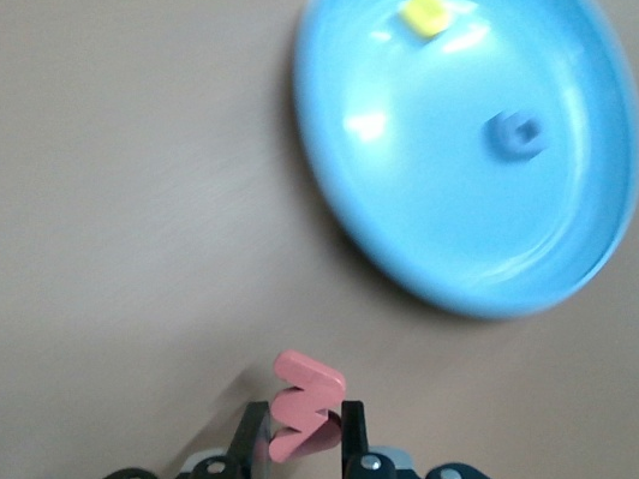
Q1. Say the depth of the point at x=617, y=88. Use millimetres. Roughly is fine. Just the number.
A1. 261

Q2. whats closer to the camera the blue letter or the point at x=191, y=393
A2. point at x=191, y=393

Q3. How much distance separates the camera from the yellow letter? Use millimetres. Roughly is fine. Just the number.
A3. 237

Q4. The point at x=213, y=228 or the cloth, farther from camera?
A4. no cloth visible

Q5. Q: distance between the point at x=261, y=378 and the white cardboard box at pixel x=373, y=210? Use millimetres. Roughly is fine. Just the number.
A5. white cardboard box not visible

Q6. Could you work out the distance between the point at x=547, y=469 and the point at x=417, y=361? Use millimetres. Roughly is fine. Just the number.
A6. 98

